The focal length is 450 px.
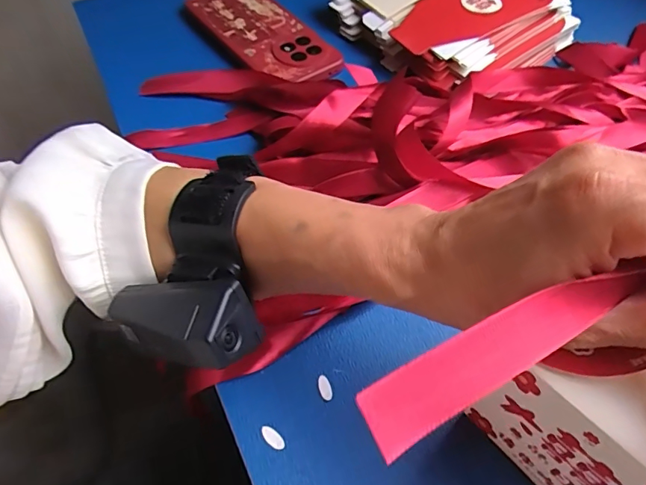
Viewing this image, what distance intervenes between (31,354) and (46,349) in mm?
14

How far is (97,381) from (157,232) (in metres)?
0.92

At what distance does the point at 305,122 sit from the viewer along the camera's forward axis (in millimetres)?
307

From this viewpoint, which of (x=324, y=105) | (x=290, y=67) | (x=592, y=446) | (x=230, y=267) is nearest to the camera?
(x=592, y=446)

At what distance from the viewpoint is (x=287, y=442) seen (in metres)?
0.22

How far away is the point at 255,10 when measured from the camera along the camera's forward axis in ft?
1.43

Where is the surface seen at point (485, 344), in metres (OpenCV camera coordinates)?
(0.047, 0.029, 0.127)

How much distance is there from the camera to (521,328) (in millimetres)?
131

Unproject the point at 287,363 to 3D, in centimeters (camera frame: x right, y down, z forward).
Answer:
(-1.9, 6.5, 24.7)

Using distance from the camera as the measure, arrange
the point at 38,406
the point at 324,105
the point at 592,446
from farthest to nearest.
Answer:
1. the point at 38,406
2. the point at 324,105
3. the point at 592,446

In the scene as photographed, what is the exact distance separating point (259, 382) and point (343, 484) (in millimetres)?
64

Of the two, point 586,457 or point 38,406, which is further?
point 38,406

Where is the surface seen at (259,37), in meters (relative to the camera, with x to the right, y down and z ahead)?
(-0.056, -0.185, 0.410)

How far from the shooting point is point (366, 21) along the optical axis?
16.08 inches

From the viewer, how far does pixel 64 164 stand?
0.23m

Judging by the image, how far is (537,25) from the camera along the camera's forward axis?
0.40 meters

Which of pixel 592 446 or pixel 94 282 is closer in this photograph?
pixel 592 446

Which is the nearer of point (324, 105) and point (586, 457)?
point (586, 457)

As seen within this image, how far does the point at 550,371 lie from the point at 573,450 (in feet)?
0.12

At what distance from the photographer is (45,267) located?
231mm

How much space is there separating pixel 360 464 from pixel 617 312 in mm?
140

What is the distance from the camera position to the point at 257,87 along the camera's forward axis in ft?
1.19
